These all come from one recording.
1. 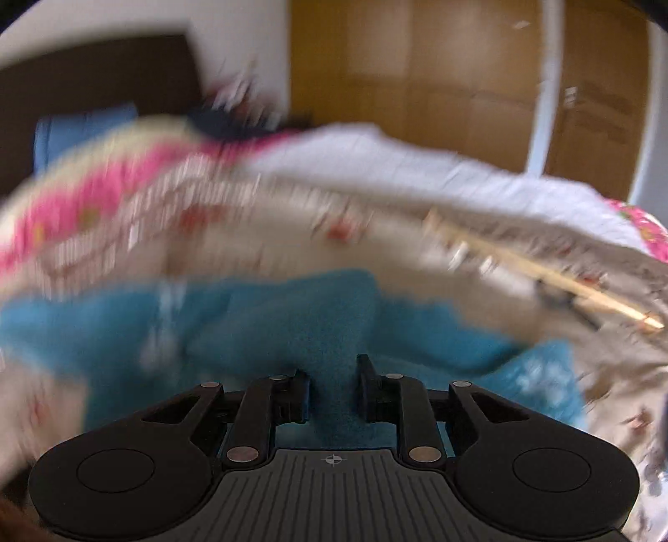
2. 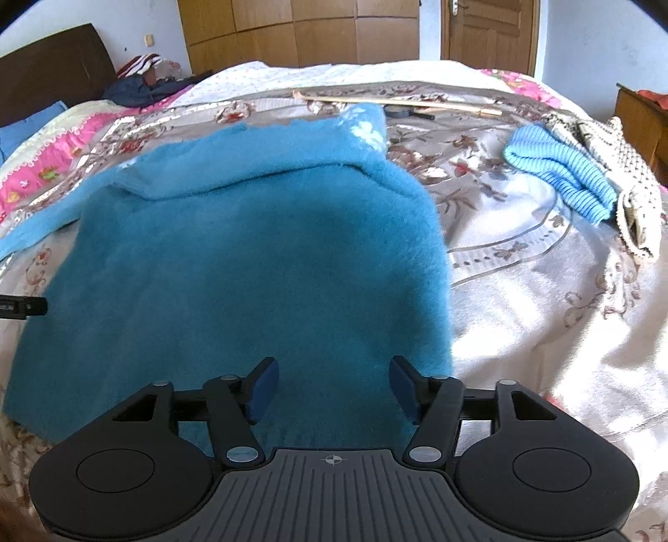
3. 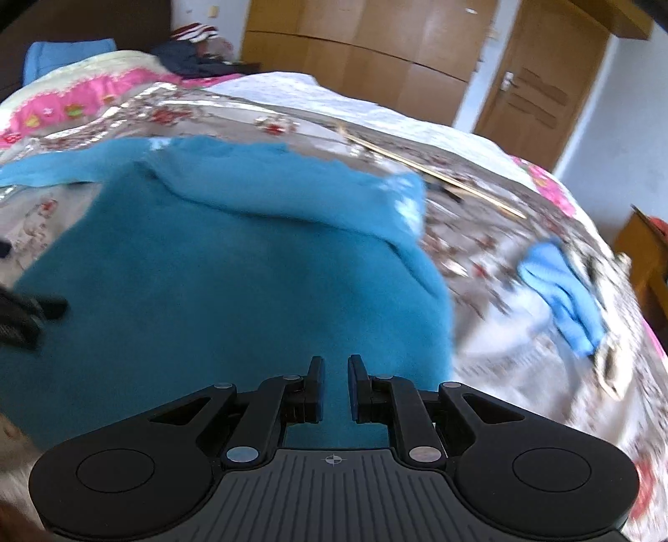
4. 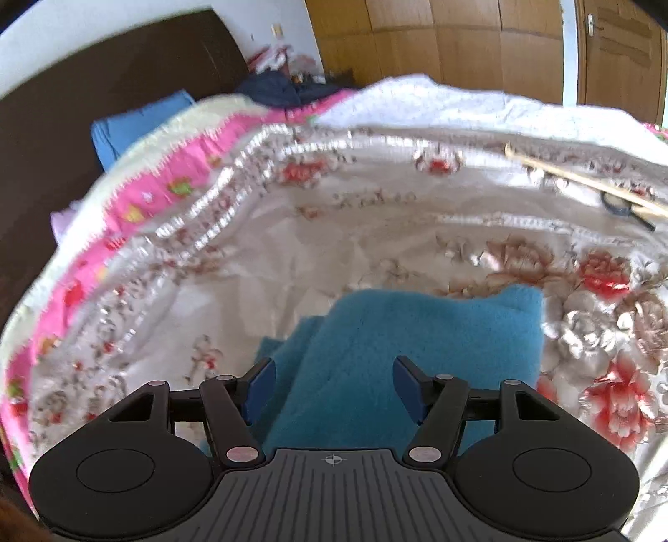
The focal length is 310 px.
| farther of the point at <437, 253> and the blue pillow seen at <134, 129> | The blue pillow seen at <134, 129>. |
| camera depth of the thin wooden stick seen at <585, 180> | 390 mm. |
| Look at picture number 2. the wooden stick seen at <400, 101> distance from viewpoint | 508 mm. |
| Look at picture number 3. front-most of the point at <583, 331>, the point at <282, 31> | The point at <583, 331>. |
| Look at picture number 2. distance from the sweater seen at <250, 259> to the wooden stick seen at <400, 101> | 472 mm. |
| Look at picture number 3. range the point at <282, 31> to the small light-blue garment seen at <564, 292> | 2182 mm. |
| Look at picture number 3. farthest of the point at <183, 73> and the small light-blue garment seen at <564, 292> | The point at <183, 73>. |
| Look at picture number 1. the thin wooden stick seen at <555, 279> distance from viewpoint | 374 mm. |
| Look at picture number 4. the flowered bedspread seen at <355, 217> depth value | 423 mm. |
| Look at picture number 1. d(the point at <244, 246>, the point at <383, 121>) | 1631 mm. |
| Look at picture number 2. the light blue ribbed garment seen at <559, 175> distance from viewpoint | 270 mm. |
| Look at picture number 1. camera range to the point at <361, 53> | 1448 mm. |
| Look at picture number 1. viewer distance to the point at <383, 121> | 1682 mm. |
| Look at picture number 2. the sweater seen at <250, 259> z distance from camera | 232 mm. |
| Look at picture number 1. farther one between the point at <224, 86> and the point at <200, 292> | The point at <224, 86>. |
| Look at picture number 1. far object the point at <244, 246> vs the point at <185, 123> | The point at <185, 123>. |
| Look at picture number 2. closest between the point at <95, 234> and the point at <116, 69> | The point at <95, 234>. |
